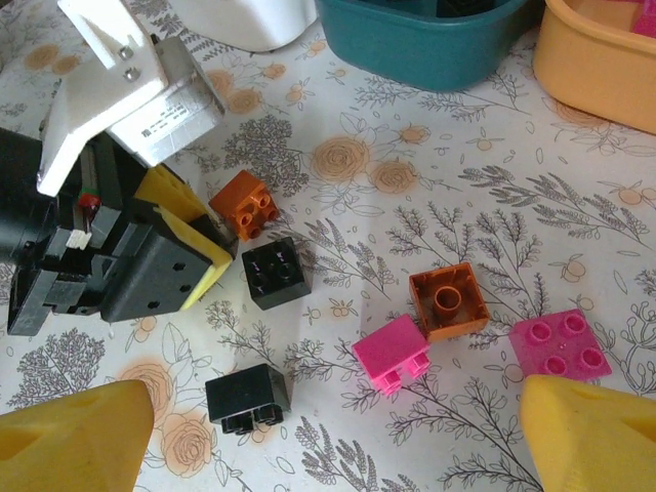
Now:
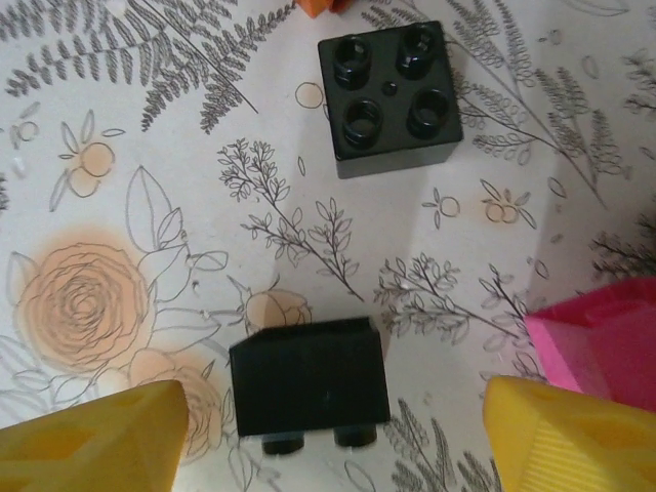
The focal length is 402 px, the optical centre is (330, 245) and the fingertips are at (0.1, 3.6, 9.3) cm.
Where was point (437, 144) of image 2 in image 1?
[295, 283]
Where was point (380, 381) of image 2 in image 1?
[268, 384]
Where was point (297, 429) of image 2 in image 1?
[234, 412]
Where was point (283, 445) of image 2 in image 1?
[230, 425]
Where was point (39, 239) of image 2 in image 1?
[119, 366]
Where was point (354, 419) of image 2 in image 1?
[258, 403]
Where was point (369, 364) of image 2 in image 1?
[263, 377]
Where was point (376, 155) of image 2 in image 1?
[269, 294]
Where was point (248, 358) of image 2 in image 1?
[212, 385]
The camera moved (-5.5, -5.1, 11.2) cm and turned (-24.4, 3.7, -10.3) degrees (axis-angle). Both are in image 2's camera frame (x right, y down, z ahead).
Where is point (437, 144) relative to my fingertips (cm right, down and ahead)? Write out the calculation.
Match in image 1: (295, 283)
Lens distortion: small
With the camera's turn undone = (295, 283) rotated by (24.4, -3.7, 10.3) degrees = (275, 97)
Parallax in x = 275 - 437 = -162 px
Pixels from centre = 275 - 330 = -55 px
Depth = (focal length · move right - pixels from centre · move ahead) / parallax = (402 · (-5.5) - (-55) · 11.2) / (-162) = (-2211 - (-616)) / (-162) = -1595 / (-162) = 9.8 cm
Right of the camera = (x - centre x) · depth / focal length = (437 - 330) · 9.8 / 402 = 2.6 cm
Down from the camera = (y - centre y) · depth / focal length = (144 - 245) · 9.8 / 402 = -2.5 cm
Offset = (right, down, depth) - fingertips = (2.6, -2.5, 9.8) - (0.1, 3.6, 9.3) = (2.5, -6.1, 0.5) cm
Between the fingers? no
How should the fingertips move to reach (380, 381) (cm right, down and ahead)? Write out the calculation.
Match in image 1: (268, 384)
Lens distortion: small
With the camera's turn undone = (268, 384) rotated by (24.4, -3.7, 10.3) degrees = (236, 194)
Parallax in y = 194 - 381 = -187 px
Pixels from centre = 194 - 245 = -51 px
Depth = (focal length · move down - pixels from centre · move ahead) / parallax = (402 · (-5.1) - (-51) · 11.2) / (-187) = (-2050.2 - (-571.2)) / (-187) = -1479 / (-187) = 7.9 cm
Right of the camera = (x - centre x) · depth / focal length = (380 - 330) · 7.9 / 402 = 1.0 cm
Down from the camera = (y - centre y) · depth / focal length = (381 - 245) · 7.9 / 402 = 2.7 cm
Offset = (right, down, depth) - fingertips = (1.0, 2.7, 7.9) - (0.1, 3.6, 9.3) = (0.9, -0.9, -1.4) cm
Between the fingers? maybe
